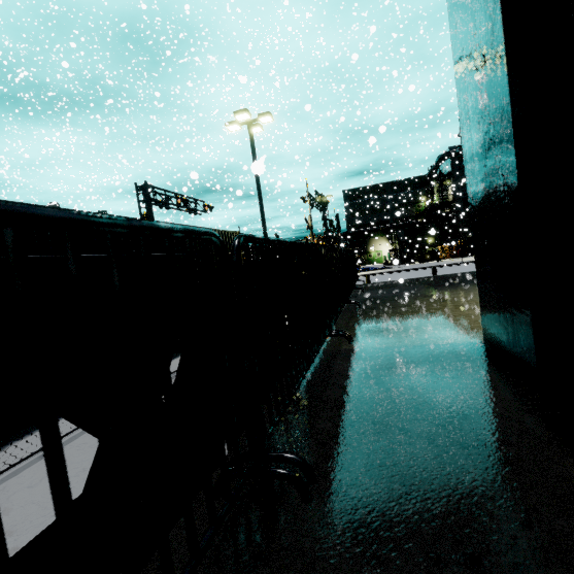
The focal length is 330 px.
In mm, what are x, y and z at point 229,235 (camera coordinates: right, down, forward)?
(-2553, -2296, 14675)

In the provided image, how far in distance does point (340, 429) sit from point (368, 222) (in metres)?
65.0

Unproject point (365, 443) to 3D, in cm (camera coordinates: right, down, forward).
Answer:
(35, 69, 147)

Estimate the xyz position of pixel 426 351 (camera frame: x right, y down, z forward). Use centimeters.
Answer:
(110, 51, 258)

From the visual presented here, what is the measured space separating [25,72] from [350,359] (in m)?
11.4

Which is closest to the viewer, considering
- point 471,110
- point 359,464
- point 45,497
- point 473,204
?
point 359,464

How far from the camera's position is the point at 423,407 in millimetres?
1710

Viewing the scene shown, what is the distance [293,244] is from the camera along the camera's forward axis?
2091 millimetres

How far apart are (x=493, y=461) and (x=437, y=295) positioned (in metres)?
4.39

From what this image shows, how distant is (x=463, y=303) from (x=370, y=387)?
2.90m

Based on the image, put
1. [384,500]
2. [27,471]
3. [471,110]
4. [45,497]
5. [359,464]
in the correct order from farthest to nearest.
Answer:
[27,471] → [45,497] → [471,110] → [359,464] → [384,500]

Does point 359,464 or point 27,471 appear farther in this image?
point 27,471

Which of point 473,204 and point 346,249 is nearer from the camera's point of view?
point 473,204

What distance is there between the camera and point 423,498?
1103 millimetres

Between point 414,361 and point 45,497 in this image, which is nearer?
point 414,361

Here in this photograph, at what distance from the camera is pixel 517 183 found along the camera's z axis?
162 centimetres

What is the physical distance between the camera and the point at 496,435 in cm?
138

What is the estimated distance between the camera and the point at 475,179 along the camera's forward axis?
2.25 m

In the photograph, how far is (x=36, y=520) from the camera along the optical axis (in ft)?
12.3

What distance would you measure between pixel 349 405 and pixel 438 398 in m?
0.48

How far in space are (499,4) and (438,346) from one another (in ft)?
7.12

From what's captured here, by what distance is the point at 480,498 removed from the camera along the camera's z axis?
1065 millimetres

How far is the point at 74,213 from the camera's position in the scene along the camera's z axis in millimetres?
587
